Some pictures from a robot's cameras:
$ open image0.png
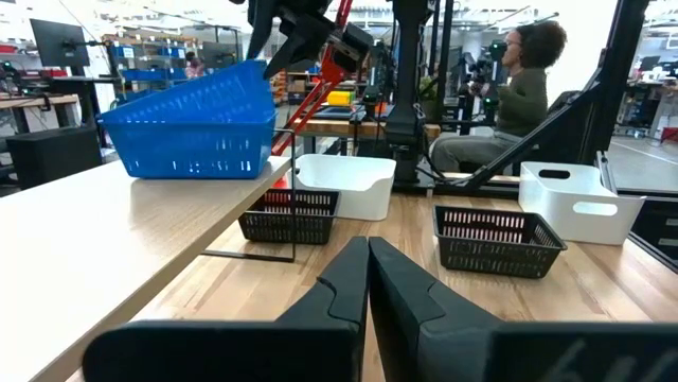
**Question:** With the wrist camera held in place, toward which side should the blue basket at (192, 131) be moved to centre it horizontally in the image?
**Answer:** right

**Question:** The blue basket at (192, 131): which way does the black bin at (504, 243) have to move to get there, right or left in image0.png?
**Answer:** left

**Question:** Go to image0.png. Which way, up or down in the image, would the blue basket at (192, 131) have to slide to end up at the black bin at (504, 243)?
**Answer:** down

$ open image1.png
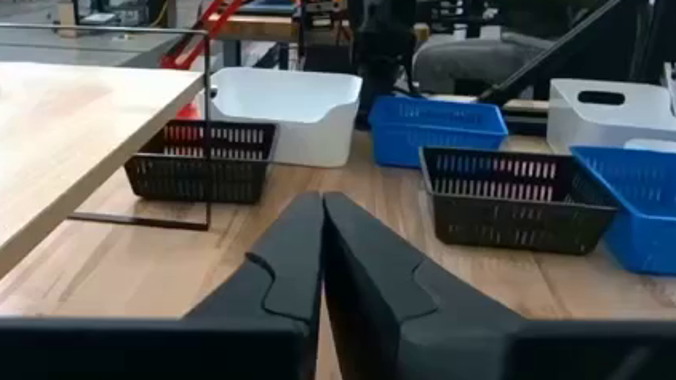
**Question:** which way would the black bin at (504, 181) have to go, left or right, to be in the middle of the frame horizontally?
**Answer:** left

